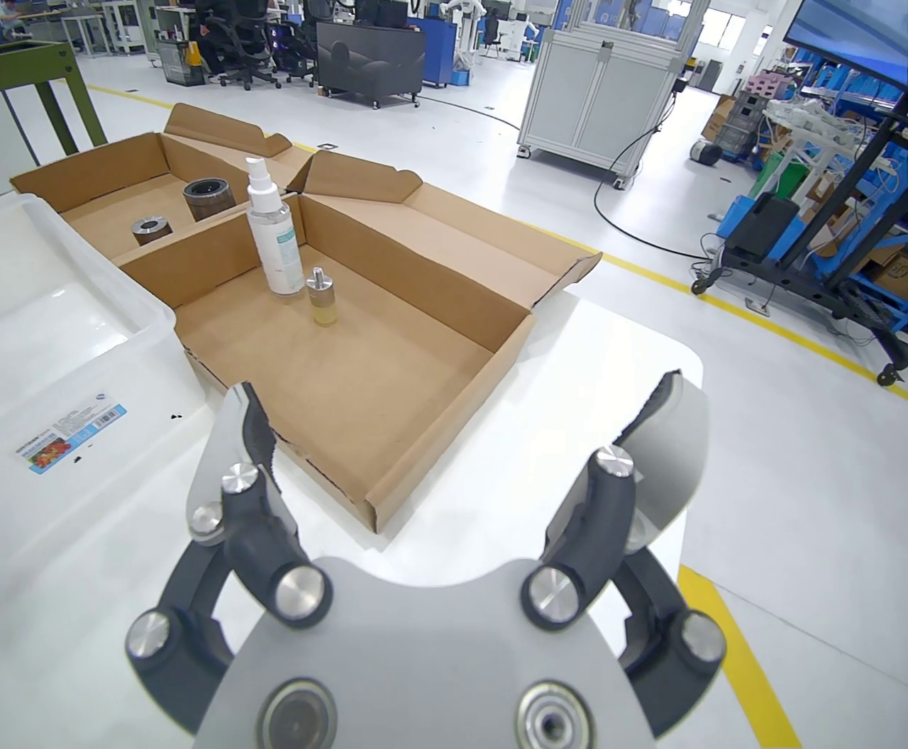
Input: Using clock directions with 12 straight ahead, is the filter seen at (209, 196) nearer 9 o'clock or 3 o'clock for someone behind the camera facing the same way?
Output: 9 o'clock.
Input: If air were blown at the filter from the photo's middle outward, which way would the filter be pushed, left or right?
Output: Left.
